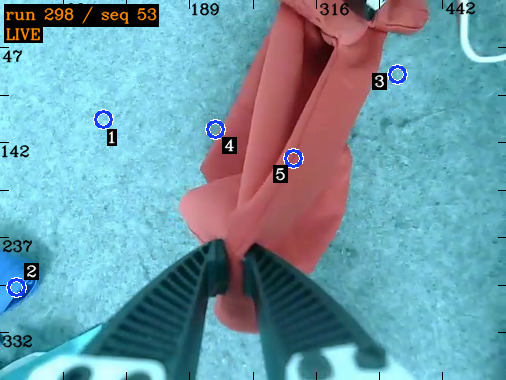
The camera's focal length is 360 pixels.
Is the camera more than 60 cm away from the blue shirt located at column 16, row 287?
No
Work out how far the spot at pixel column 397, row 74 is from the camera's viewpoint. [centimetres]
28.4
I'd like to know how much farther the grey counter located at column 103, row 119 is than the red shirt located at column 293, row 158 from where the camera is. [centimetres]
19.3
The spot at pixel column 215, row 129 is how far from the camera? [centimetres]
30.5
